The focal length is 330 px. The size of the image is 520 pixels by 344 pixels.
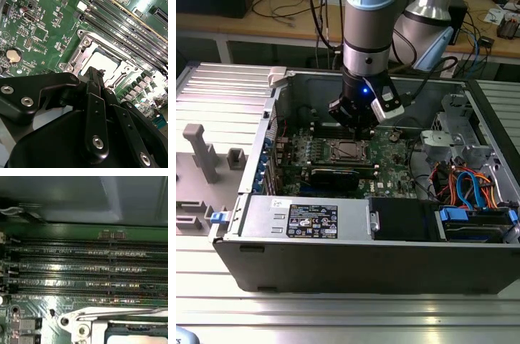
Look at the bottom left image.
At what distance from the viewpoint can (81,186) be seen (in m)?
0.16

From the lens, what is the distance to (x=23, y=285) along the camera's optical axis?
0.715 ft

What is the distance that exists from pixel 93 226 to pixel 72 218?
14mm

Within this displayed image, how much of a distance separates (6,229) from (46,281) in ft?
0.14

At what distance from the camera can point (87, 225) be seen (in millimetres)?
219

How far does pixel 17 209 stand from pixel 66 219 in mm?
31

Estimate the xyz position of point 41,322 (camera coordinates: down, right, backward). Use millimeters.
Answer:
(39, -26, -217)

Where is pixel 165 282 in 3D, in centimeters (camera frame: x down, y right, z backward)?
(1.4, 5.1, -20.4)

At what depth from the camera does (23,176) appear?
0.16 meters

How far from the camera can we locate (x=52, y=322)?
21.6 cm

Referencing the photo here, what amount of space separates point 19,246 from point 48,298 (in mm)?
38

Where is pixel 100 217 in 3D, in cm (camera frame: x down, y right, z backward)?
(-2.7, 1.1, -21.1)

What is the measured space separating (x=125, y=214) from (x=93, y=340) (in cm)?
7.9

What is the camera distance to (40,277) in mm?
218

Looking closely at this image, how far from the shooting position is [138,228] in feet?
0.70

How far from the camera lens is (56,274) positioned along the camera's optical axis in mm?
217

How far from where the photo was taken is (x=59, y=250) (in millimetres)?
218

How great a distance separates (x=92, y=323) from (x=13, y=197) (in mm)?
86
